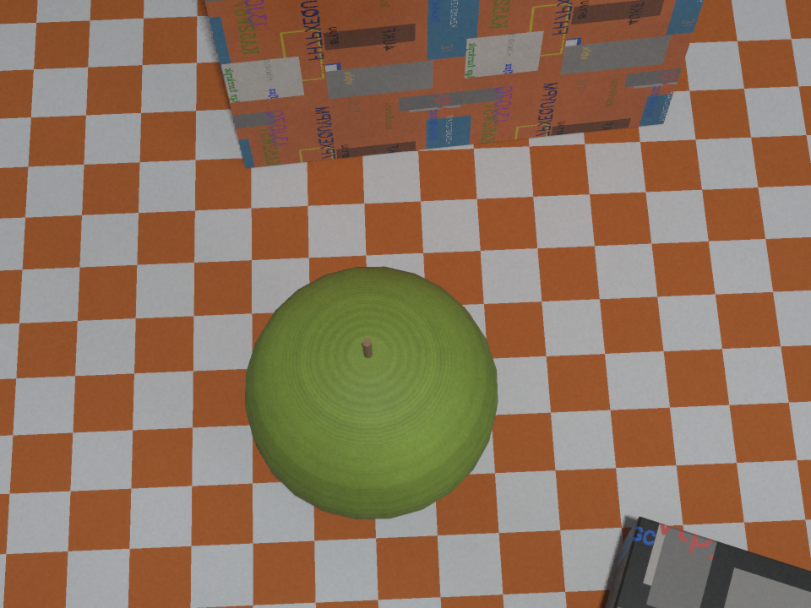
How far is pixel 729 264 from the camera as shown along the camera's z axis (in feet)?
1.694

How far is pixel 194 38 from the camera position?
1.808 ft

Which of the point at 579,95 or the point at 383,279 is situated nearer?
the point at 383,279

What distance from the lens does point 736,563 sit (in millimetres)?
443

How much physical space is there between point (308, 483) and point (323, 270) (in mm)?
102

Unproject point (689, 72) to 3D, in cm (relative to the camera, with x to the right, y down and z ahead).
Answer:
(10.5, -8.6, 54.4)

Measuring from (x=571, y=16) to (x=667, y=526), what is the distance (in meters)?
0.160

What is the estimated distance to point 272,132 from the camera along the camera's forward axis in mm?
507

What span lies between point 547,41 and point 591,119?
0.060 m

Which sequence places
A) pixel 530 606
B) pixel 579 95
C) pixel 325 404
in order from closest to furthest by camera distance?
1. pixel 325 404
2. pixel 530 606
3. pixel 579 95

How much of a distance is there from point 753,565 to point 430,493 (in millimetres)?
99

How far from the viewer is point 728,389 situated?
0.500 metres

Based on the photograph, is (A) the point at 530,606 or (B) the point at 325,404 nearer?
(B) the point at 325,404

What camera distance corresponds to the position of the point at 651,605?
1.438 feet

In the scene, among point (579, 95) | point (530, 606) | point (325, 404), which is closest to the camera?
point (325, 404)

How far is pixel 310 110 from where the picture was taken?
496mm

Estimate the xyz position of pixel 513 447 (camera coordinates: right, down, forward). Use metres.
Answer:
(0.036, 0.048, 0.493)

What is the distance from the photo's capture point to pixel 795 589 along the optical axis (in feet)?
1.442

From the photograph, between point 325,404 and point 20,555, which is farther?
point 20,555

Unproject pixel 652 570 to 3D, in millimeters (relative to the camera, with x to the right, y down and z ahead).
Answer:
(74, 80, 442)

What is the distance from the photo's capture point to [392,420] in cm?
42.5

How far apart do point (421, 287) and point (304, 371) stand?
0.046 m
